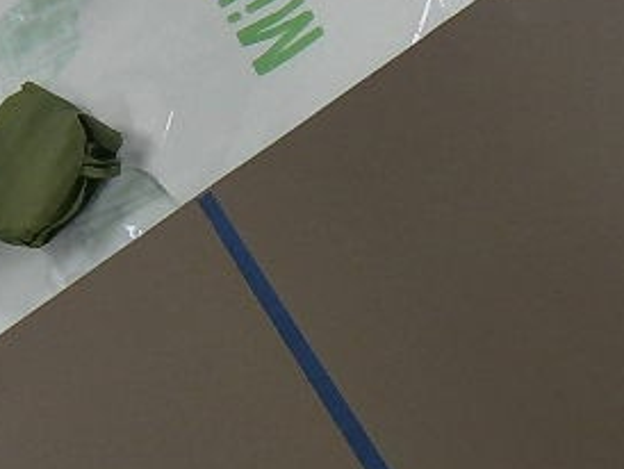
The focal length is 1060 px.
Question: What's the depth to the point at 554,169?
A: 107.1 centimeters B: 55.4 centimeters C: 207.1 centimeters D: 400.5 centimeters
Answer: B

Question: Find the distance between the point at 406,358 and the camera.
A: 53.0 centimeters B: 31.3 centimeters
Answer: A

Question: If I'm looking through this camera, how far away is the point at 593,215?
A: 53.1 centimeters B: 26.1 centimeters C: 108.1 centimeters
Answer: A

